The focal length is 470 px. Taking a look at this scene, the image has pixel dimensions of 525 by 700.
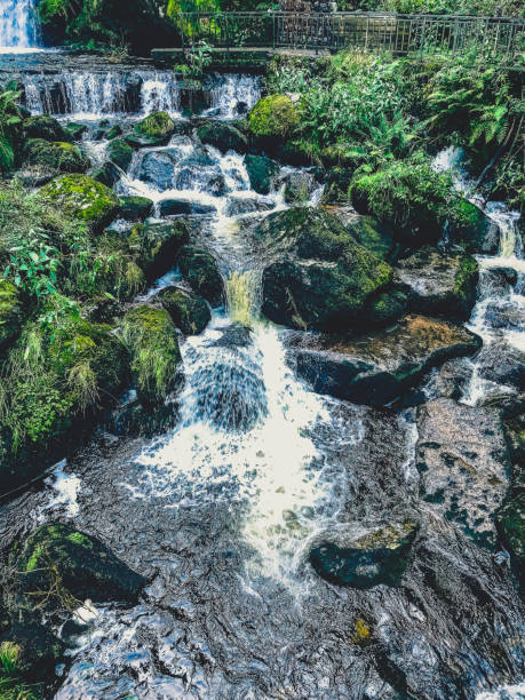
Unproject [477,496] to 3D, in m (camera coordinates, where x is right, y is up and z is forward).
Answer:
(2.52, -1.73, 5.53)

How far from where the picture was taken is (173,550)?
17.0 ft

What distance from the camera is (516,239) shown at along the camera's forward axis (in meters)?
9.72

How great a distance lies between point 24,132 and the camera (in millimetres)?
11156

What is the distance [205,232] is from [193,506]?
6.10m

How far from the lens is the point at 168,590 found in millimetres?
4797

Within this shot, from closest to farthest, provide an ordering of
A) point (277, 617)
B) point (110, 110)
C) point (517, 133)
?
point (277, 617)
point (517, 133)
point (110, 110)

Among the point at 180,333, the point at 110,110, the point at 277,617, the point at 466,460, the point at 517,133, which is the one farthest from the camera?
the point at 110,110

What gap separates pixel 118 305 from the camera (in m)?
7.82

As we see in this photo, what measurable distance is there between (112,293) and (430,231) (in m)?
6.31

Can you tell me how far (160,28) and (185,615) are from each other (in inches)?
812

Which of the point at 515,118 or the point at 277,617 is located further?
the point at 515,118

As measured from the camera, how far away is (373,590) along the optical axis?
4762mm

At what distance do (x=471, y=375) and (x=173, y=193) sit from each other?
7.85m

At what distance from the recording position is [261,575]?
16.3 ft

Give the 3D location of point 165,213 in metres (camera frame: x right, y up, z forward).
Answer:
(-2.16, 3.03, 10.45)

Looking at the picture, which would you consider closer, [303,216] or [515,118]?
[303,216]

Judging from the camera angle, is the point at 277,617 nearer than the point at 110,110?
Yes

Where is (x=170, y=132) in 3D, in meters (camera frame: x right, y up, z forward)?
(-2.53, 6.02, 13.01)

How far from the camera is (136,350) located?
6.85 meters

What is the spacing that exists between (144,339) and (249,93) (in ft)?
38.9

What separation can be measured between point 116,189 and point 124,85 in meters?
6.16

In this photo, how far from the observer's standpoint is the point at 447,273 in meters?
8.54
